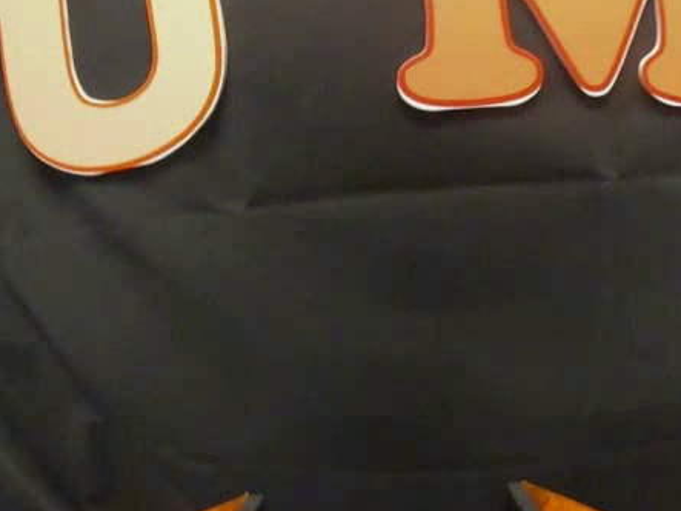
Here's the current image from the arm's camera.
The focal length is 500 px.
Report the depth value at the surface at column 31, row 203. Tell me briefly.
Roughly 53.3 centimetres from the viewpoint.
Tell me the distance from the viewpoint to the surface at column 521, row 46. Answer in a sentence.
The surface at column 521, row 46 sits about 37.9 centimetres away.
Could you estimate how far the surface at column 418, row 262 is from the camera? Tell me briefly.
About 48.1 centimetres from the camera.
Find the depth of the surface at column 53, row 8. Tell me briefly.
41.7 centimetres or so.
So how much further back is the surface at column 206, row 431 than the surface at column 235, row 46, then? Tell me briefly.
Roughly 21.6 centimetres.
